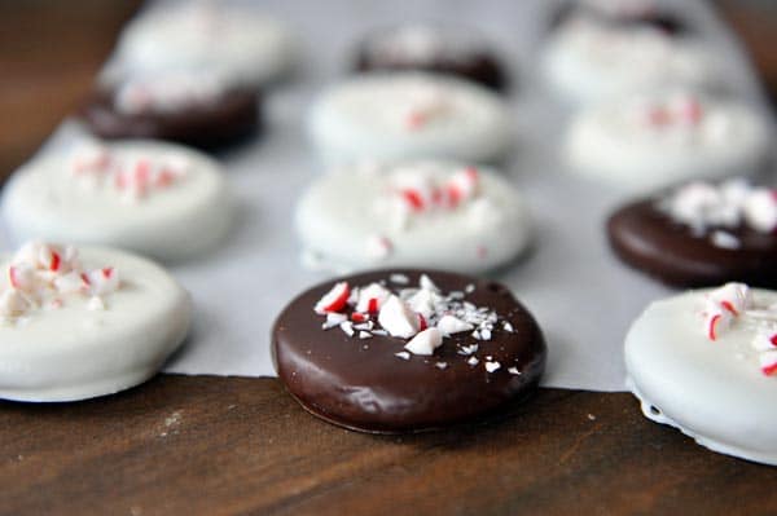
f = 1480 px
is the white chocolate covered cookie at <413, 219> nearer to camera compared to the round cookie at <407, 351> No.
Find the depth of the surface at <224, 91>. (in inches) 15.4 in.
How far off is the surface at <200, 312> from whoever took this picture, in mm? 305 mm.
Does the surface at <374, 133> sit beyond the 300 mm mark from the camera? Yes.
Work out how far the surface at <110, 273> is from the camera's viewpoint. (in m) 0.287 m.
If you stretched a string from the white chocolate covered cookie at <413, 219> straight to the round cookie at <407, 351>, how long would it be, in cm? 5.4 cm.
